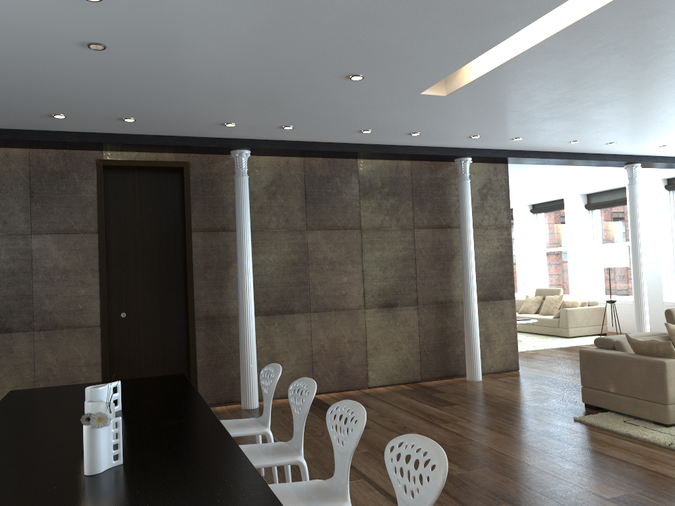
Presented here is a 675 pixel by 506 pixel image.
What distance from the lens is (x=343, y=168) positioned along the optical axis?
735 centimetres

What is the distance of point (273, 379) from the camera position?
393 centimetres

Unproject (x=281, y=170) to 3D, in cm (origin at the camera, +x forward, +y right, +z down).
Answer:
(706, -68, -99)

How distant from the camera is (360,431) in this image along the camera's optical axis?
8.43 feet

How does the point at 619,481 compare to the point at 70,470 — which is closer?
the point at 70,470

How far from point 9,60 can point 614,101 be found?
5.17 meters

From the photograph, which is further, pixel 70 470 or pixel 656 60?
pixel 656 60

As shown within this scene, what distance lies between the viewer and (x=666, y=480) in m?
3.84

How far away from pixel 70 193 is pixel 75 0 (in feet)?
11.3

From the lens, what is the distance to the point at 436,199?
7.80 metres

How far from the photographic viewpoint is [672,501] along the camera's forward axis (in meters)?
3.50

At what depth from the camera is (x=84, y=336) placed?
6.21 metres

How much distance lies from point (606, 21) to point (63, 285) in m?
5.52

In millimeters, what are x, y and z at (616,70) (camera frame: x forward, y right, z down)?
(4716, 2252, -1476)

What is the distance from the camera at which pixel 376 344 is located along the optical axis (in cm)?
739

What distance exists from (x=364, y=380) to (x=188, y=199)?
3076 mm

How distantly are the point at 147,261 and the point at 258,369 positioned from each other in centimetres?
178

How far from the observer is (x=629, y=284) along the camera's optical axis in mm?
12107

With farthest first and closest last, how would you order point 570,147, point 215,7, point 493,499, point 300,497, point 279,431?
point 570,147 > point 279,431 > point 493,499 > point 215,7 > point 300,497

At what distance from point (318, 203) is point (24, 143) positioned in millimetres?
3231

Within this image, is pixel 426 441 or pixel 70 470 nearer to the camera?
pixel 426 441

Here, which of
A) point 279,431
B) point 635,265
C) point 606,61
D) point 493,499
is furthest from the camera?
point 635,265

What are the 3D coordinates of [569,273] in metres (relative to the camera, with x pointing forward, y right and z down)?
(13.25, 5.25, 0.46)
